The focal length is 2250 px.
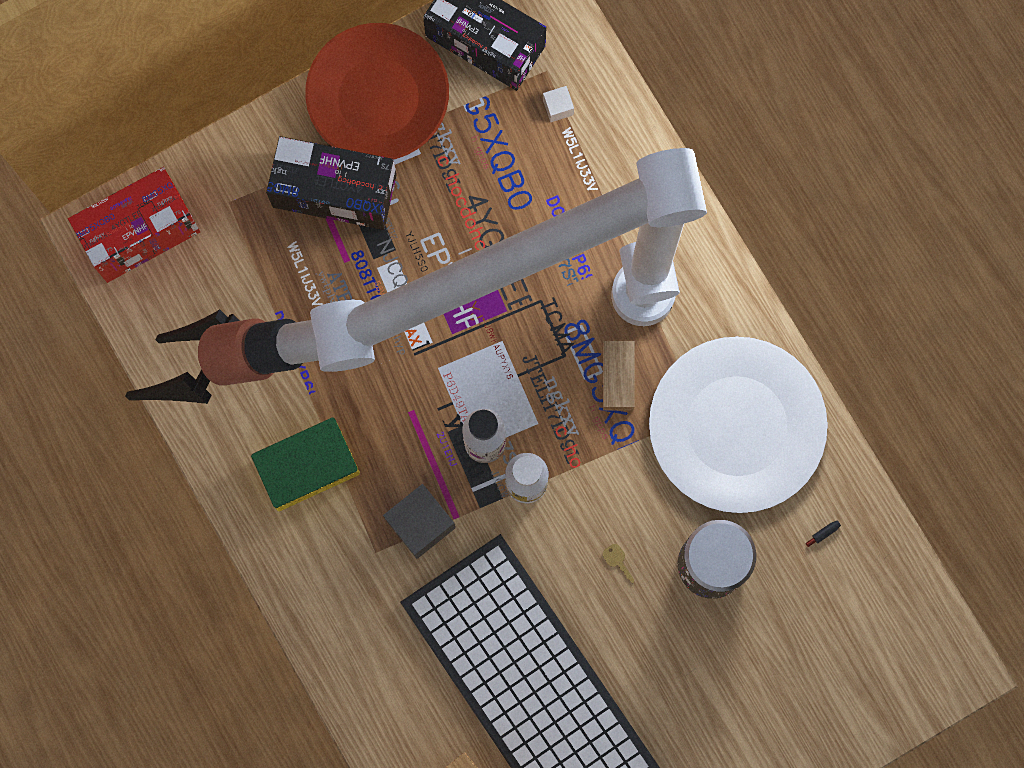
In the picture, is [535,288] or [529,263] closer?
[529,263]

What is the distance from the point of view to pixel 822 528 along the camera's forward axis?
242.3 centimetres

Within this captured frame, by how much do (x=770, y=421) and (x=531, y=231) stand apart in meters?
0.51

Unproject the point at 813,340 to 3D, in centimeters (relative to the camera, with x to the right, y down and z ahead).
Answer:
(45.6, -6.6, 340.9)

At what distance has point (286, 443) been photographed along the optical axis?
2407 mm

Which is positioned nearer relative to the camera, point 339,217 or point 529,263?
point 529,263

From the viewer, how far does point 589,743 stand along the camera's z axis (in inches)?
93.64

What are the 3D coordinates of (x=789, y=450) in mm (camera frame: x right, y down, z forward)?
(300, 72, 2437)

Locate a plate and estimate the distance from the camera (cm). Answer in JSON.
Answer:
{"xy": [738, 424], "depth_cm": 244.5}

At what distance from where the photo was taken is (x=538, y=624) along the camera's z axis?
2399 millimetres

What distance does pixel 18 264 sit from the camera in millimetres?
3431

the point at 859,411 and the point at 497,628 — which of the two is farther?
the point at 859,411

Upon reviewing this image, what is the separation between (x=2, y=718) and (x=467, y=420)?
50.57 inches

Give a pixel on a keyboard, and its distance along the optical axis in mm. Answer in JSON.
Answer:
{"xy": [521, 667], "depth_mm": 2389}

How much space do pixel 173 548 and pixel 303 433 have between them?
3.312 feet

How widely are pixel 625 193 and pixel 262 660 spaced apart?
1519mm

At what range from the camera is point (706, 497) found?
241.9 centimetres

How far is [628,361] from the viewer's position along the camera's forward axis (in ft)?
7.99

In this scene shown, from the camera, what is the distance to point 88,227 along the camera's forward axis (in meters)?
2.40
